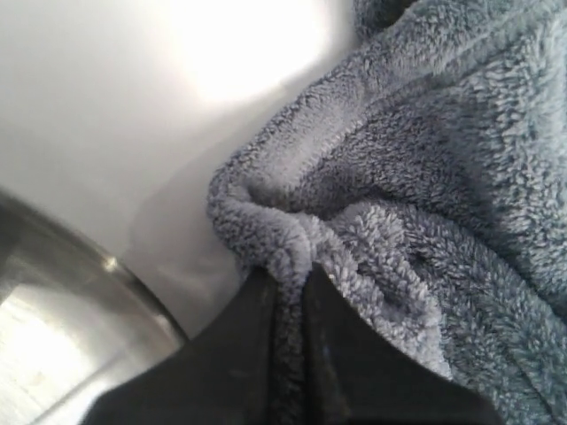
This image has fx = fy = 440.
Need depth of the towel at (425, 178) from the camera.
Around 15.5 cm.
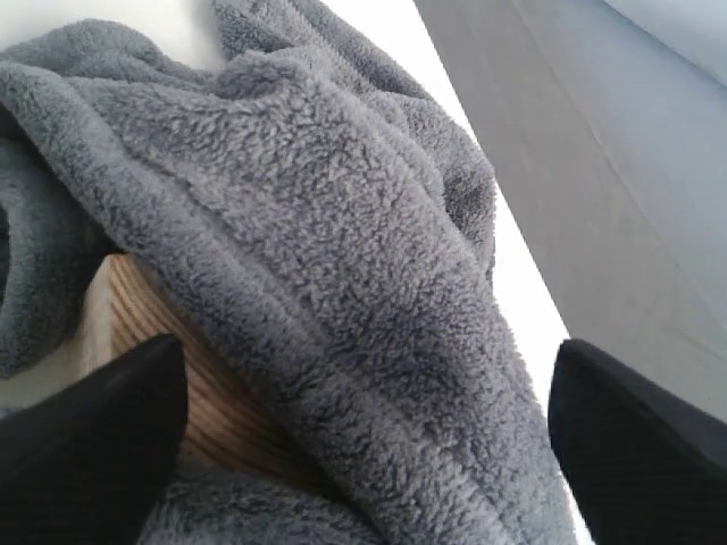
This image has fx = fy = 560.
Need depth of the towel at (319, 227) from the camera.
Around 14.2 cm.
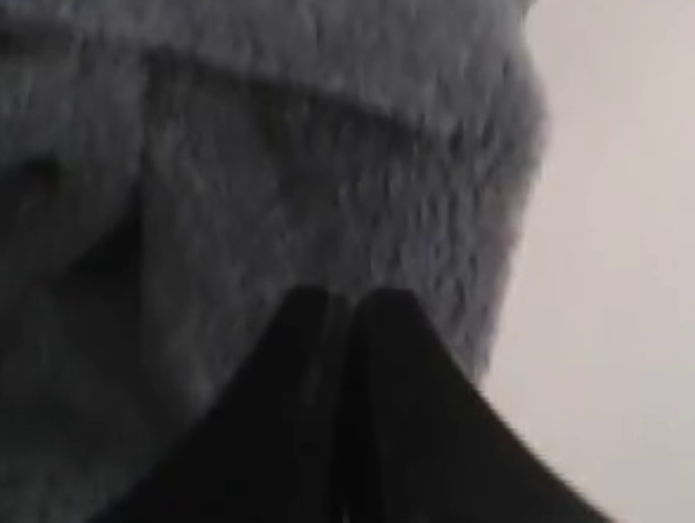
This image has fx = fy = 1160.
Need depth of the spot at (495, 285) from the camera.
Around 16.1 cm.
